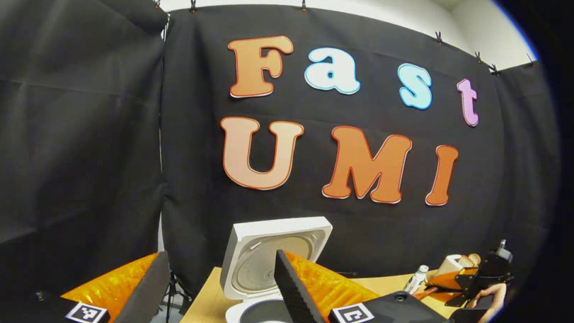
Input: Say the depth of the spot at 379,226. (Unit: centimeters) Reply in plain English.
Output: From where the picture was taken, the spot at 379,226 is about 89.2 centimeters away.
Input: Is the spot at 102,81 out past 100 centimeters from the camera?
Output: no
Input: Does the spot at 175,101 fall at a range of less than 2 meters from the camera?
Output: yes
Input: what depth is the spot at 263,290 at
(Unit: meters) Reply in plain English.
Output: Relative to the camera, the spot at 263,290 sits at a depth of 0.488 meters.
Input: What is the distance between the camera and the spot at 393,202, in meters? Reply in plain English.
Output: The estimated depth of the spot at 393,202 from the camera is 0.885 meters.
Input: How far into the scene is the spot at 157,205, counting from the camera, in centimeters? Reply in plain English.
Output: The spot at 157,205 sits 87.5 centimeters from the camera.
